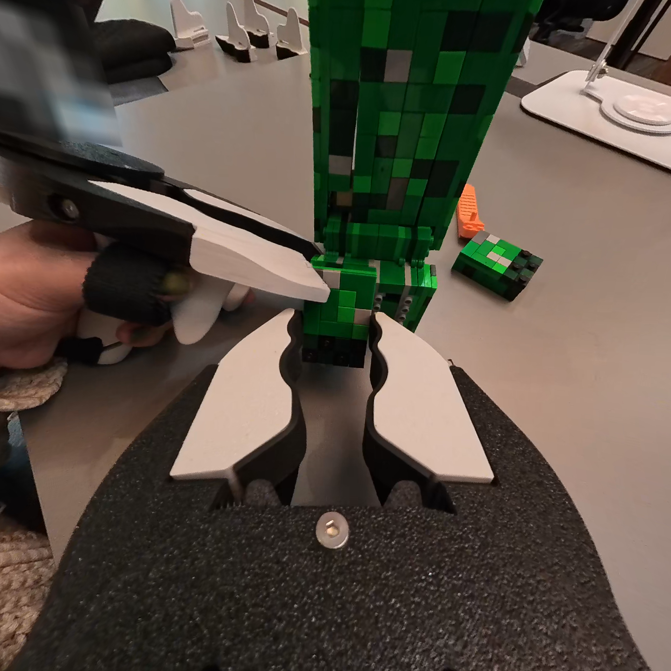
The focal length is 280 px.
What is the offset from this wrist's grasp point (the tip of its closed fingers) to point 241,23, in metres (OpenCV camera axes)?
(-0.192, -0.624, 0.429)

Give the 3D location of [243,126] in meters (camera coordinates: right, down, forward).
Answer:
(-0.103, -0.232, 0.312)

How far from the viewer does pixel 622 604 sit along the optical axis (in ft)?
0.396

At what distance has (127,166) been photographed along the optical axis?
121 millimetres

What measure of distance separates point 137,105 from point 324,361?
412 millimetres

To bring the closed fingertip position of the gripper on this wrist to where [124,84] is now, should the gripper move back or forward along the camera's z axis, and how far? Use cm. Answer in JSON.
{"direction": "forward", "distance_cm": 25.2}

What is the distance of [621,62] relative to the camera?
126.5 centimetres

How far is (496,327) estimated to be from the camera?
0.189m

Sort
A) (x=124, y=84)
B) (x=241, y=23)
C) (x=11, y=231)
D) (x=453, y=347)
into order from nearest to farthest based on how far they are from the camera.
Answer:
1. (x=11, y=231)
2. (x=453, y=347)
3. (x=124, y=84)
4. (x=241, y=23)

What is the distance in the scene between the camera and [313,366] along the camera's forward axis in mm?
173

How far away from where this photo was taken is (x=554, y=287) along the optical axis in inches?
8.11

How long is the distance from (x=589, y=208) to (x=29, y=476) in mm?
456

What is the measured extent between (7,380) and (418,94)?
23.0 centimetres

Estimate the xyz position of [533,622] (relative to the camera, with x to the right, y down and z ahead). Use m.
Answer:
(0.028, 0.041, 0.040)

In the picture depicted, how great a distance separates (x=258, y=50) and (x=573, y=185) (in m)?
0.556

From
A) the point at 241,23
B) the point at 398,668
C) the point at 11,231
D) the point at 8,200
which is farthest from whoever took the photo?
the point at 241,23

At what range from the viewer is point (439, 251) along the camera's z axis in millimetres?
223

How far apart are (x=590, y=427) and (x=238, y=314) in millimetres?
220

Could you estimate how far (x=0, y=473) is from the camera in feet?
0.537

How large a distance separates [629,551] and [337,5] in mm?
239

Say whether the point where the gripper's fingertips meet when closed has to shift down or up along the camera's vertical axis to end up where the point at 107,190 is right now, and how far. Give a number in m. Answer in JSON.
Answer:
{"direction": "up", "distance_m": 0.039}

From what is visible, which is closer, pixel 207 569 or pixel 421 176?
pixel 207 569

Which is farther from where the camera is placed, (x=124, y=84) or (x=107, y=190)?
(x=124, y=84)

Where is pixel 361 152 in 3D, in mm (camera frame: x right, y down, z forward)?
(10, -71, 109)

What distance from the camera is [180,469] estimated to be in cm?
6.2

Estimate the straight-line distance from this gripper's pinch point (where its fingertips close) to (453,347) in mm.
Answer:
86

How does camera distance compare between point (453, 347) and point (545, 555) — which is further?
point (453, 347)
